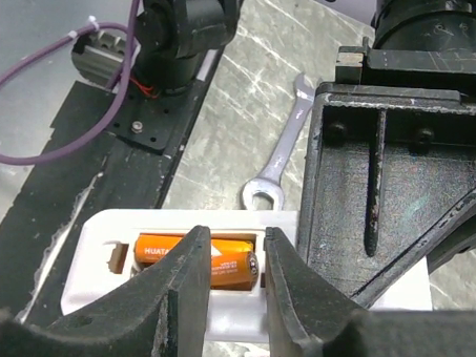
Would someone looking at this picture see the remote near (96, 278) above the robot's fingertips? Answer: No.
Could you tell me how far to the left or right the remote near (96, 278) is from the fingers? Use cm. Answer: Best guess: 5.1 centimeters to the left.
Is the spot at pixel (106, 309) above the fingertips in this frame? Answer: No.
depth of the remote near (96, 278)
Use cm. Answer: 16.6 centimeters from the camera.
